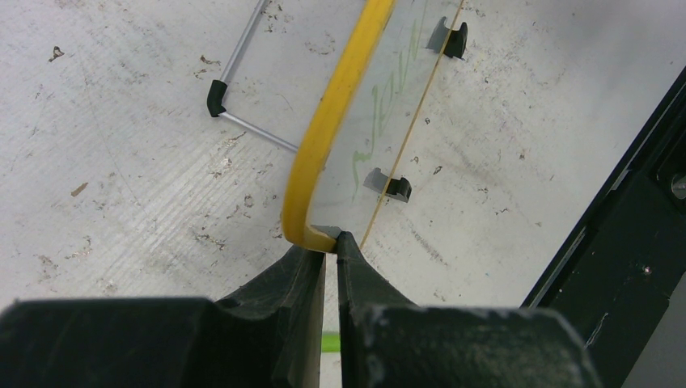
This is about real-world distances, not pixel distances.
Query: How far is it from pixel (x=436, y=199) over to pixel (x=245, y=124)?
Result: 6.9 inches
Query: pixel (x=245, y=124) further than 5 inches from cam
Result: yes
Query: What's the camera-distance offset of pixel (x=438, y=165) beyond pixel (x=268, y=204)?
Result: 1.7 inches
Query: I want to know how far pixel (x=676, y=216) is from the camera.
Result: 15.7 inches
Query: How far is pixel (x=286, y=93) from me, looking through this camera?
Result: 11.0 inches
Query: Depth reading at pixel (x=630, y=137)?
Result: 15.2 inches
Query: Checking: how far is pixel (x=436, y=199) from my camera right now?
Result: 12.4 inches
Query: Now find how far pixel (x=438, y=165) is from pixel (x=286, y=93).
Result: 5.8 inches
